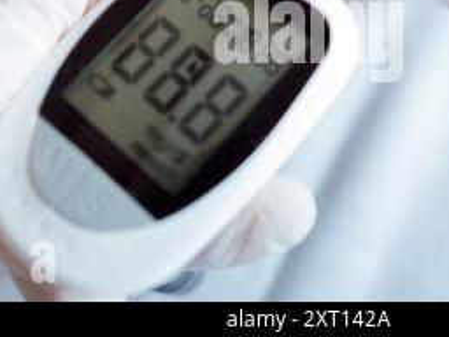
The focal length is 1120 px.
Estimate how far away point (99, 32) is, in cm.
24.3
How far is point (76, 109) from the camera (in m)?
0.239
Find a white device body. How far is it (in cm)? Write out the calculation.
Pixel: (97, 200)
Endpoints: (9, 257), (346, 7)
Apparent size = sqrt((346 - 9)^2 + (257 - 7)^2) = 420 px
Actual size ≈ 8.6 cm
Distance = focal length * actual size / apparent size = 1120 * 8.6 / 420 = 22.9 cm
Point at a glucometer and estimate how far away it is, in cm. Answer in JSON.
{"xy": [169, 109], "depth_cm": 24.0}
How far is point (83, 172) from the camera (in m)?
0.235
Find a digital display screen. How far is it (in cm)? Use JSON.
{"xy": [174, 78], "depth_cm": 24.2}
